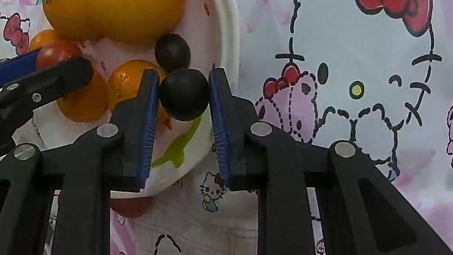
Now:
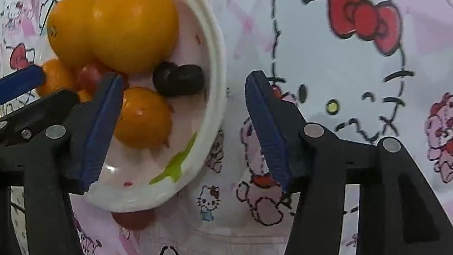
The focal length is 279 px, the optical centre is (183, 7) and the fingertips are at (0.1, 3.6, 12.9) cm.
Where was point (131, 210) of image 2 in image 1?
[129, 196]
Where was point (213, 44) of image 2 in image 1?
[226, 15]
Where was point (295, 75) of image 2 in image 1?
[315, 52]
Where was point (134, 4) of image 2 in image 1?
out of view
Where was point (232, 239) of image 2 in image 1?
[236, 232]
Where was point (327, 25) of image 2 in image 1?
out of view
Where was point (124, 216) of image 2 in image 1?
[120, 202]
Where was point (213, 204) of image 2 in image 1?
[218, 193]
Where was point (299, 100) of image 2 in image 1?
[319, 81]
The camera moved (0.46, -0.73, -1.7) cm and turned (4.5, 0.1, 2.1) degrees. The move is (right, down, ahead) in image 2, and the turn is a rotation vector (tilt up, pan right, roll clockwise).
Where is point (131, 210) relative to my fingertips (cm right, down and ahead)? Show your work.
Same point in image 1: (129, 196)
Lens distortion: too large to triangulate
Estimated depth ~ 14.5 cm
Right of the camera ~ -3.4 cm
Down from the camera ~ 13.3 cm
From the fingertips = (right, down, depth) - fingertips = (-3.4, 13.3, 14.5) - (0.1, 3.6, 12.9) = (-3.5, 9.7, 1.6) cm
Between the fingers? no
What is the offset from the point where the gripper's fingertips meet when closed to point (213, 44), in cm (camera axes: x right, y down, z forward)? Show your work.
Same point in image 1: (226, 15)
Lens distortion: small
With the camera's turn undone = (226, 15) rotated by (-4.5, -0.1, -2.1) degrees = (226, 35)
Disparity in x = 226 - 213 = 13 px
Pixels from centre = 226 - 183 = 43 px
Depth = (focal length * move right - pixels from centre * move ahead) / disparity = (279 * 0.46 - 43 * (-1.7)) / 13 = (128.34 - (-73.1)) / 13 = 201.44 / 13 = 15.5 cm
Right of the camera = (x - centre x) * depth / focal length = (213 - 183) * 15.5 / 279 = 1.7 cm
Down from the camera = (y - centre y) * depth / focal length = (44 - 7) * 15.5 / 279 = 2.1 cm
From the fingertips = (right, down, depth) - fingertips = (1.7, 2.1, 15.5) - (0.1, 3.6, 12.9) = (1.6, -1.5, 2.6) cm
Between the fingers? no
